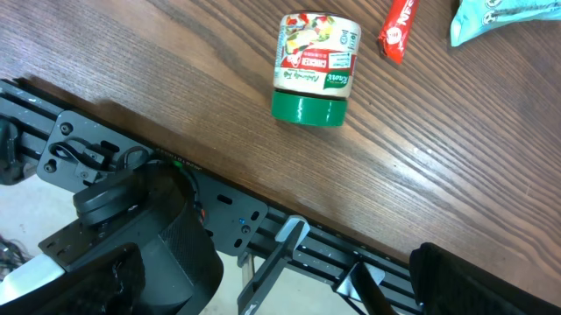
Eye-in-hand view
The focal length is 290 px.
**From the camera, how far is point (x=521, y=124)? Tell me briefly.**
The z-distance from the camera to point (x=521, y=124) is 335 millimetres.

**Checking: how far is point (x=100, y=264) from my camera right now? Tell me briefly.**
The camera is separated from point (x=100, y=264) by 76 millimetres.

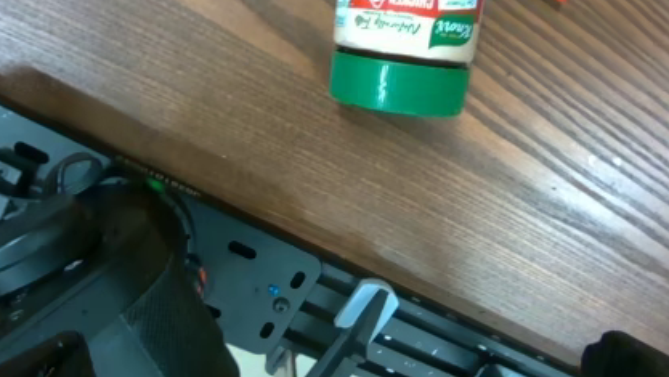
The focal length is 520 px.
**From the camera, how far is point (x=547, y=265)? Tell me briefly.**
The z-distance from the camera to point (x=547, y=265) is 340 millimetres.

**Checking: how far is point (x=198, y=196) from my camera right now? Tell me briefly.**
The camera is separated from point (x=198, y=196) by 265 millimetres.

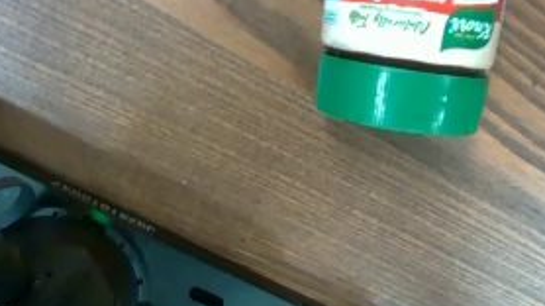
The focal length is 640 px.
**From the camera, how far is point (x=179, y=254)? Tell me briefly.**
The z-distance from the camera to point (x=179, y=254) is 262 millimetres.

**Checking: how far is point (x=240, y=22) from my camera right now? Tell me briefly.**
The camera is separated from point (x=240, y=22) by 278 millimetres.

